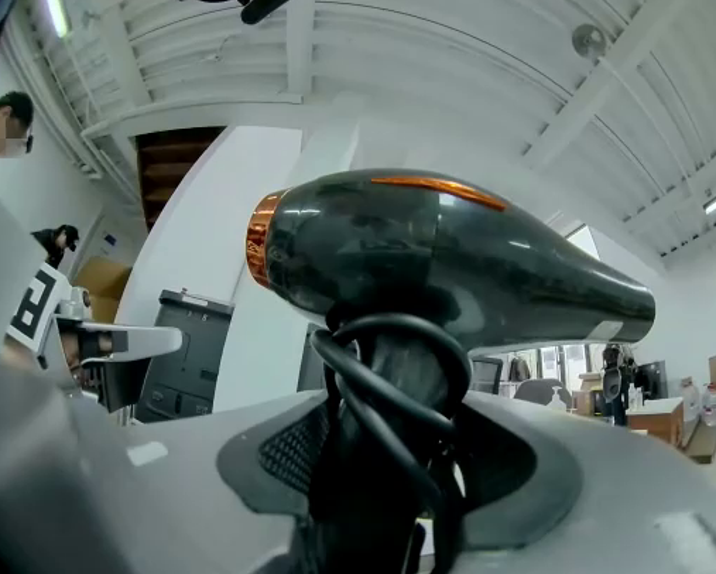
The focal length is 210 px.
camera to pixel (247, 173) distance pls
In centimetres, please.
167.9 centimetres.
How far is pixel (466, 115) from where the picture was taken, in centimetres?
118.6 centimetres.
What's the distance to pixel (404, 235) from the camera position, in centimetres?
7.5 centimetres.
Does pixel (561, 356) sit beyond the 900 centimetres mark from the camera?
No.
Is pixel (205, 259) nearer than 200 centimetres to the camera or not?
Yes.
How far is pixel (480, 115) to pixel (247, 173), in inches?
76.4 inches.
